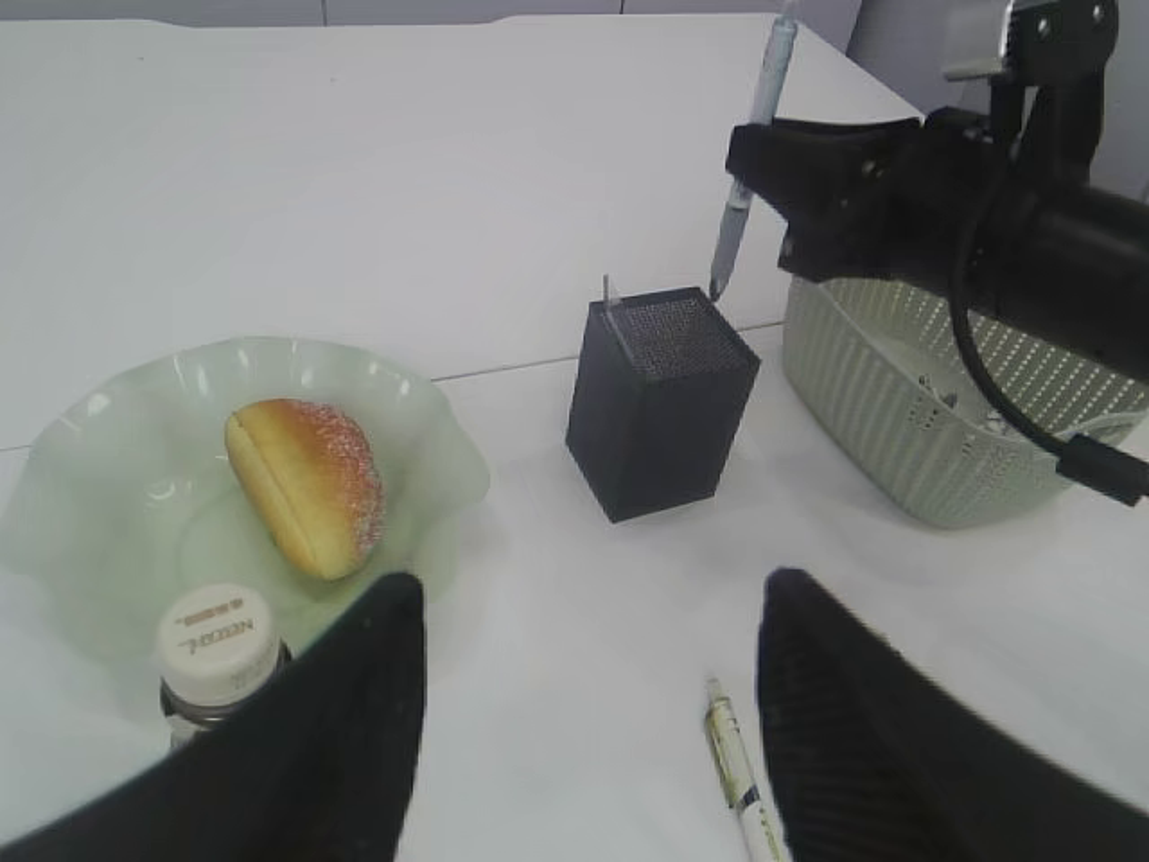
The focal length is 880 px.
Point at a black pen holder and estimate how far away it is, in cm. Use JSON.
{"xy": [668, 372], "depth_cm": 44.7}
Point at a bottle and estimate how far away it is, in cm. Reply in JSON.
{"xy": [221, 650], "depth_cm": 24.7}
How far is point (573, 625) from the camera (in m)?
0.46
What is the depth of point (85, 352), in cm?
56.0
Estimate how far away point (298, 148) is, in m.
0.78
